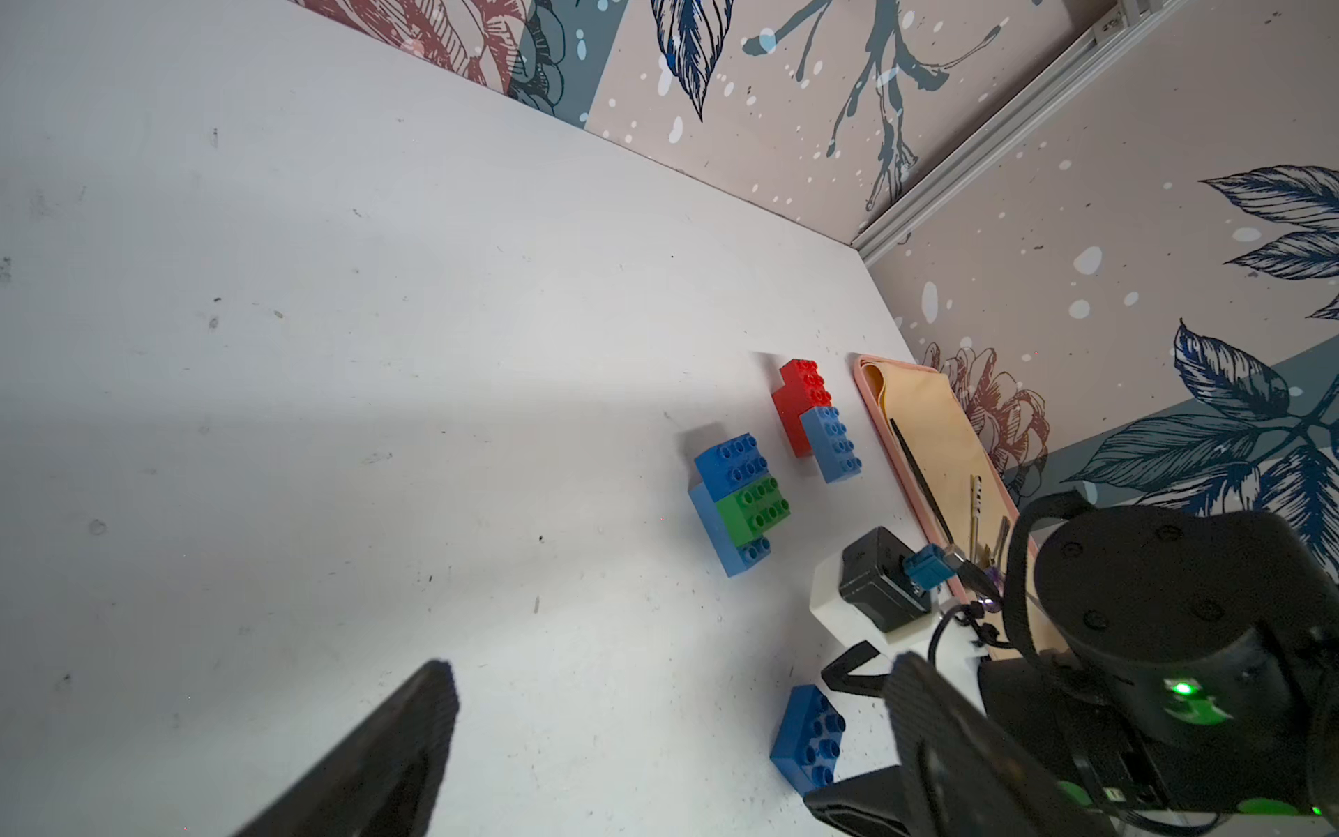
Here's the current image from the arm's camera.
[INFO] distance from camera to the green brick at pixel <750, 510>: 13 inches.
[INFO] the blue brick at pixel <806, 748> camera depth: 11 inches.
